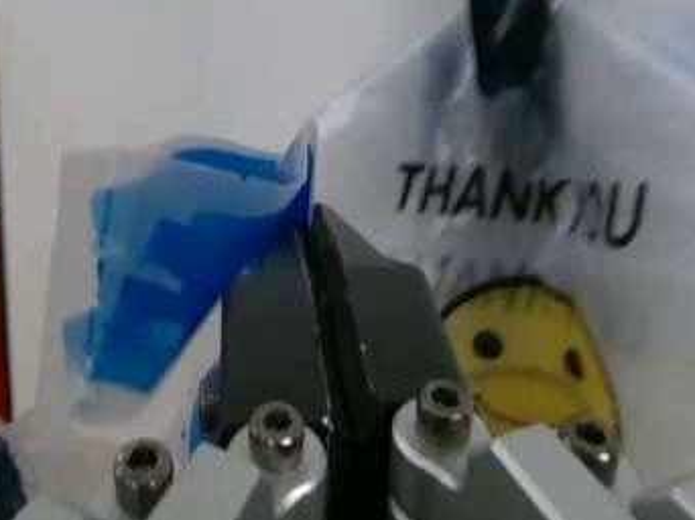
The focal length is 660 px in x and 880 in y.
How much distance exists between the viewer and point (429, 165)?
41.7 centimetres

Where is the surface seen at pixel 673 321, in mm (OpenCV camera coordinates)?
(139, 20, 311)

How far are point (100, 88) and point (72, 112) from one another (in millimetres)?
70

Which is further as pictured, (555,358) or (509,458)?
(555,358)

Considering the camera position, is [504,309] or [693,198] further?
[504,309]

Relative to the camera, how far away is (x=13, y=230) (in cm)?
87.8

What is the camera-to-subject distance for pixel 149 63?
643 millimetres

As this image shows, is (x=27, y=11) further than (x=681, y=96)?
Yes

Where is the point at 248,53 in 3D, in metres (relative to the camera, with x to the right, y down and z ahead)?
(-0.084, -0.132, 0.554)

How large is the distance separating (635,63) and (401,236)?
0.150 meters

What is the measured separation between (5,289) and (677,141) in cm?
93.2

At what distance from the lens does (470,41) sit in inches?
15.26

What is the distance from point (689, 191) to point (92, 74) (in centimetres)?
61.5

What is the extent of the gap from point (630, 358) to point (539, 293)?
0.071 meters

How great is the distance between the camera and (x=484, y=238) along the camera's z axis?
41.1 centimetres

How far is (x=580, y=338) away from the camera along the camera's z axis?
379mm

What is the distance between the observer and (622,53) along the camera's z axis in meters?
0.340

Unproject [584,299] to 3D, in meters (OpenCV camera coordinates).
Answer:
(0.121, 0.015, 0.366)

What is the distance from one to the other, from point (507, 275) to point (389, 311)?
1.017 feet

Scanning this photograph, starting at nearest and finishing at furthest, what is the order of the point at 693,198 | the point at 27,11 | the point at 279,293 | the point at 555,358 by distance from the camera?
1. the point at 279,293
2. the point at 693,198
3. the point at 555,358
4. the point at 27,11

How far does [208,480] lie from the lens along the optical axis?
0.250 ft

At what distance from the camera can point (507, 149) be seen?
400 mm

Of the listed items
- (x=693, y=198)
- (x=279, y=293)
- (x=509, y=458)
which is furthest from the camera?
(x=693, y=198)
